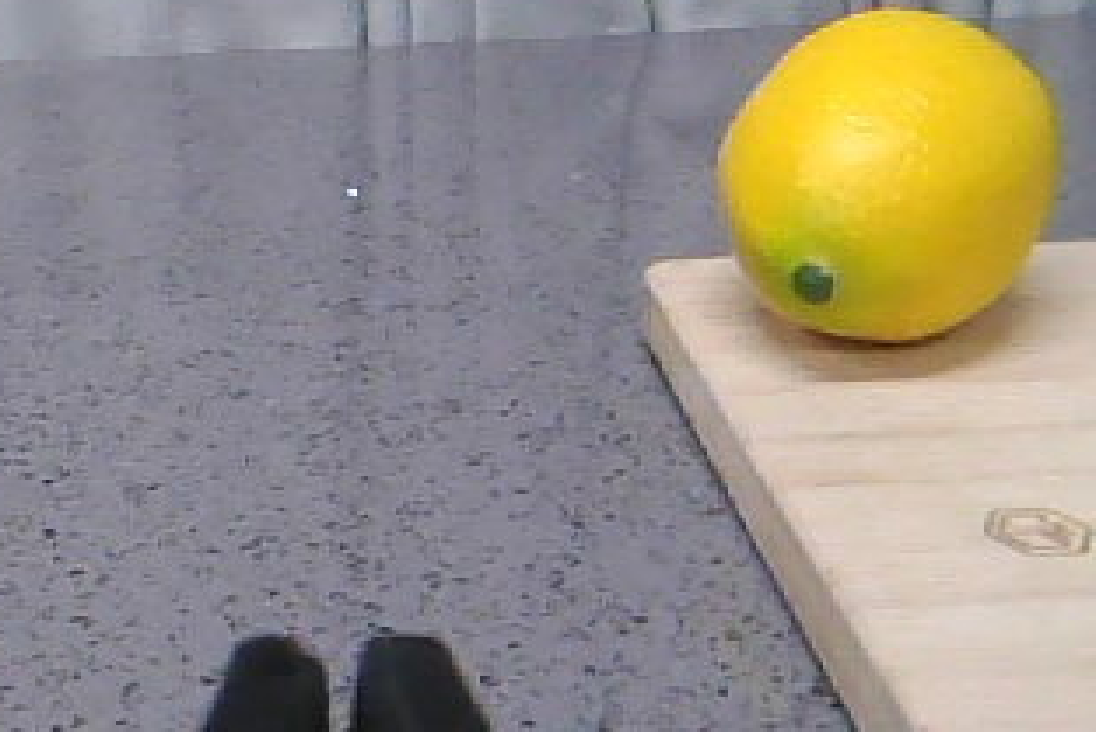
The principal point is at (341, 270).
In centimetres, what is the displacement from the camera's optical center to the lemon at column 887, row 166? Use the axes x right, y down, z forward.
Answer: (10.7, -2.0, 33.9)
